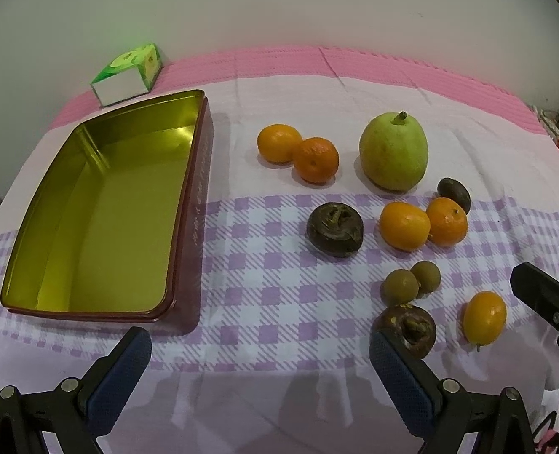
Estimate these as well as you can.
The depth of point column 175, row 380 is 13.4 centimeters.
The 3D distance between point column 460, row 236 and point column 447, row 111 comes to 26.5 centimeters.
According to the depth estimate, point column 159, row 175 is 23.1 centimeters from the camera.
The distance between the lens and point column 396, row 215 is 16.9 centimeters.
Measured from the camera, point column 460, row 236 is 16.8 centimeters away.
